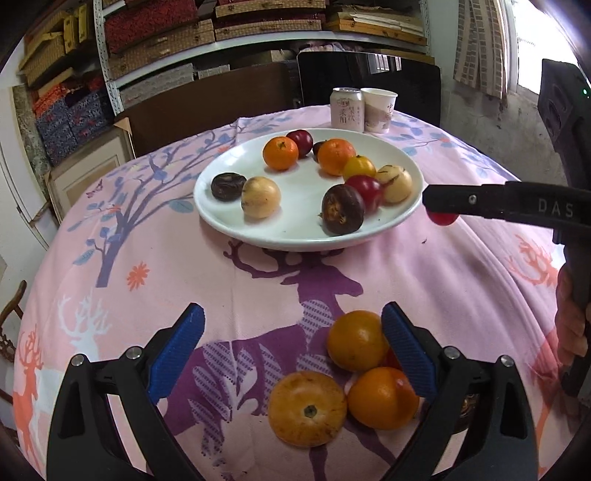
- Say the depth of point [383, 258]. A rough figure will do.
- That's 183 mm.
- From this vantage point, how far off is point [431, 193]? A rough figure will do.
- Roughly 128 mm from the viewpoint.
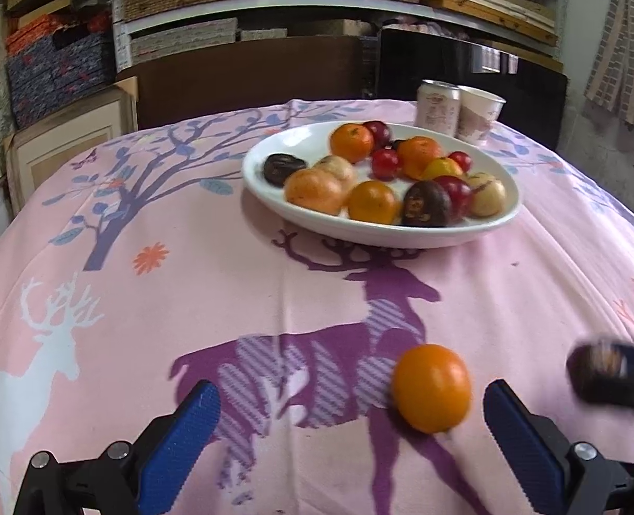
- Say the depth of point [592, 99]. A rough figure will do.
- That's 929 mm.
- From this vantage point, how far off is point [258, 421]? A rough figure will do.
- Roughly 134 mm from the viewpoint.
